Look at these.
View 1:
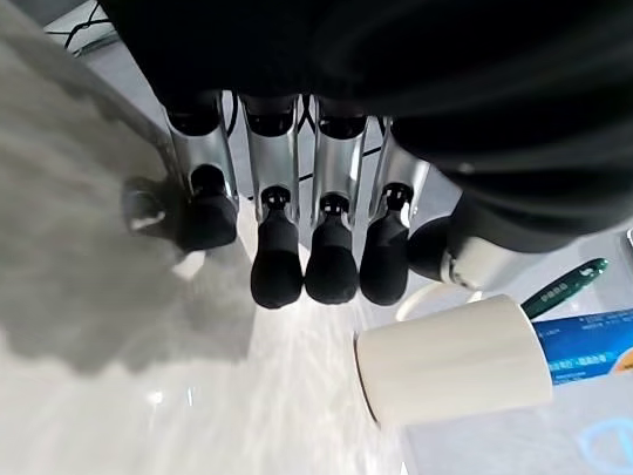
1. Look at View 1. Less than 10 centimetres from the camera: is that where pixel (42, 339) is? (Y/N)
Y.
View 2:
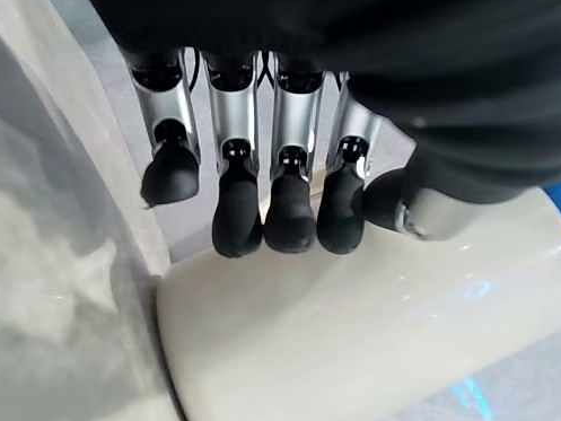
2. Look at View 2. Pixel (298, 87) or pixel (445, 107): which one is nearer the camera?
Pixel (445, 107).
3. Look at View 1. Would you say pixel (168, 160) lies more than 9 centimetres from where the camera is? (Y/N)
Y.
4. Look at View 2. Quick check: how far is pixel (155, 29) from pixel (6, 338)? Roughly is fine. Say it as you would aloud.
Seven centimetres.
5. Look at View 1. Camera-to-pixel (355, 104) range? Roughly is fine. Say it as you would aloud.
Eight centimetres.
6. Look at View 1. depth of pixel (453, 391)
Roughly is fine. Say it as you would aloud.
Twenty-six centimetres.
